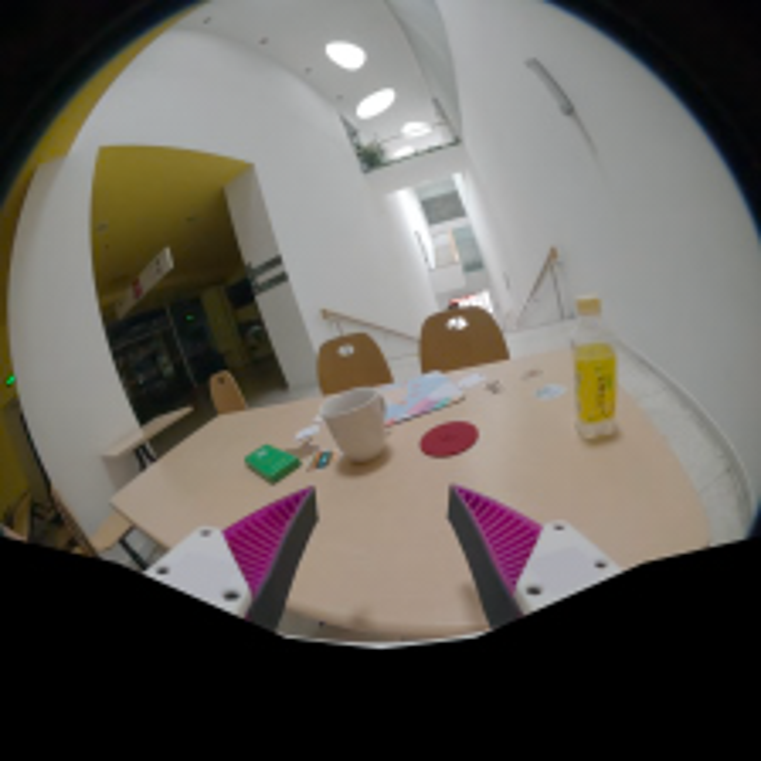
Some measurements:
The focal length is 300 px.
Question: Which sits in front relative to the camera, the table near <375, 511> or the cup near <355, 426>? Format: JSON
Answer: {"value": "table"}

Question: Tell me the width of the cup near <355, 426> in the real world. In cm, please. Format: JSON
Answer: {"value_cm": 7.9}

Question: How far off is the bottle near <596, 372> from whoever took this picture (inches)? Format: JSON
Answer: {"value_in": 10.6}

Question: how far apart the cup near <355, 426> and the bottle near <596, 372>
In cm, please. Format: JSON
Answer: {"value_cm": 32.4}

